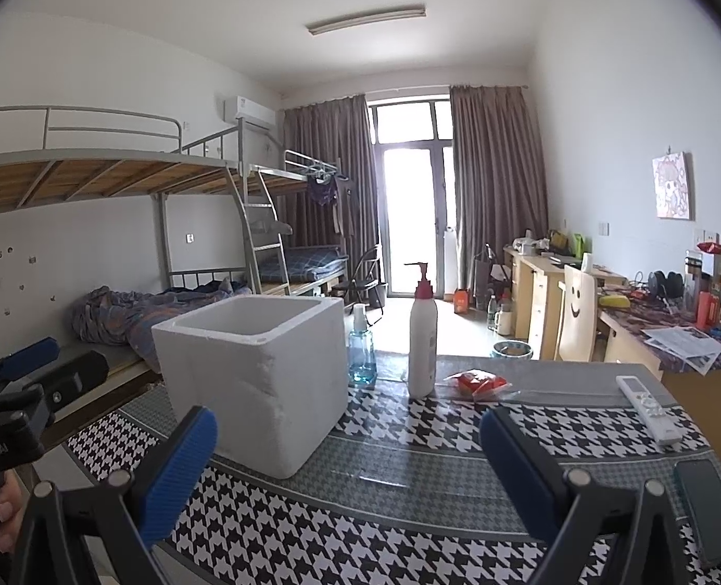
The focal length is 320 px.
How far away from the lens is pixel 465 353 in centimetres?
238.3

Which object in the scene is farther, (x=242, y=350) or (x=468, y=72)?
(x=468, y=72)

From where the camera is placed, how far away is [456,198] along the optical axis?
3.620 metres

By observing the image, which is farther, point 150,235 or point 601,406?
point 150,235

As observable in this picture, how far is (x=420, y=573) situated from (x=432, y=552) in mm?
25

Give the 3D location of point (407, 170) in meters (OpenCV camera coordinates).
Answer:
(0.617, -1.587, 3.896)

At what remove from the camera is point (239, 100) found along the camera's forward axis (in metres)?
2.974

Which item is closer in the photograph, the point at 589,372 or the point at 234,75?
the point at 589,372

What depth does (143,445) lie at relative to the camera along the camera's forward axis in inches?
12.78

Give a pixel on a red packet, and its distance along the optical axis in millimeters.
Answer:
(478, 383), 439 millimeters

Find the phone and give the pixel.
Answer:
[709,510]

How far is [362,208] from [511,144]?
2064 mm

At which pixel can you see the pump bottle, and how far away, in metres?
(421,344), 0.437 metres

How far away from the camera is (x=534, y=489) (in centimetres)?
6.3

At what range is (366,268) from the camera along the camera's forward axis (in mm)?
3357

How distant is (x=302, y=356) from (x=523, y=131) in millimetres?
4045

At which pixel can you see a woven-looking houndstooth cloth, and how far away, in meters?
(363, 552), 0.202 meters

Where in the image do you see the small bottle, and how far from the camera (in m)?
(362, 352), 0.510 m

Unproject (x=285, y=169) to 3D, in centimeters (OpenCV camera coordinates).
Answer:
(-68.4, -115.2, 274.9)

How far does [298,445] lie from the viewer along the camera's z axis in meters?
0.305

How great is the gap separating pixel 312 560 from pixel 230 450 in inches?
6.47

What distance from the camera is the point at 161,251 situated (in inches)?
95.57
